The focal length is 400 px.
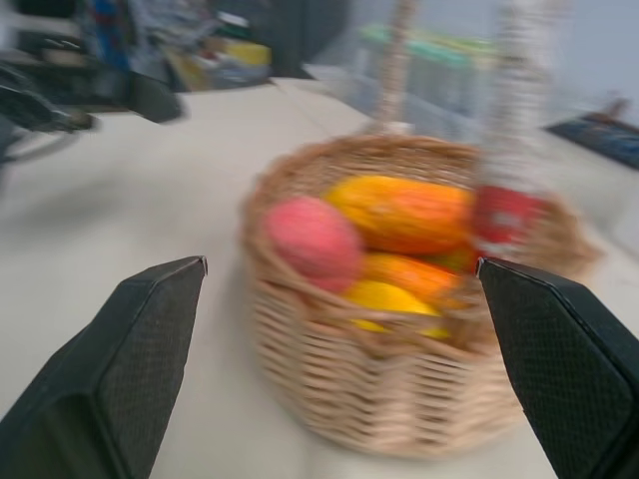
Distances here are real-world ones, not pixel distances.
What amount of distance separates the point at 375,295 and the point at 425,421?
7.6cm

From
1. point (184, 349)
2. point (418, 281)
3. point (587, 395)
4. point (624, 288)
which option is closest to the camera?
point (587, 395)

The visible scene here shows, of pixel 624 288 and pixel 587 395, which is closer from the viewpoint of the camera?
pixel 587 395

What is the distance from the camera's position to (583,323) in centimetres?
6.4

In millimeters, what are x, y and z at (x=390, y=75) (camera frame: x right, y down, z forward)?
(54, -114, 273)

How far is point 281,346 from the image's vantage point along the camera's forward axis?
0.192 m

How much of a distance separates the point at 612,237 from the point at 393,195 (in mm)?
304

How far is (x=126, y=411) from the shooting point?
60mm

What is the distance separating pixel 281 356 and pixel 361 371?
45 mm

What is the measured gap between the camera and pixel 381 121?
29.4 centimetres

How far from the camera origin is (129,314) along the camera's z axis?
6.4 centimetres

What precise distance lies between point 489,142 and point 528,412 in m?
0.086

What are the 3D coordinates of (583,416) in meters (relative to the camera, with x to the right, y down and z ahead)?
(0.043, 0.028, 0.062)

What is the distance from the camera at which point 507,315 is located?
0.284ft

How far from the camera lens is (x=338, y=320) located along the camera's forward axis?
15.5cm

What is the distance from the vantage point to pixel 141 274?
0.077 meters

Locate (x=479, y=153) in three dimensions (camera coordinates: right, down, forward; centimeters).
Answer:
(5.6, -2.9, 13.3)

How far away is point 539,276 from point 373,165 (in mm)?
239

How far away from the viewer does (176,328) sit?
80 mm

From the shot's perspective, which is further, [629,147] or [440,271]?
[629,147]

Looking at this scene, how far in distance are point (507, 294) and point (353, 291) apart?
149 mm

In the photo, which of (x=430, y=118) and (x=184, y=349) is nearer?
(x=184, y=349)

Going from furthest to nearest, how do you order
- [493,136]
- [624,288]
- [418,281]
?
1. [624,288]
2. [418,281]
3. [493,136]
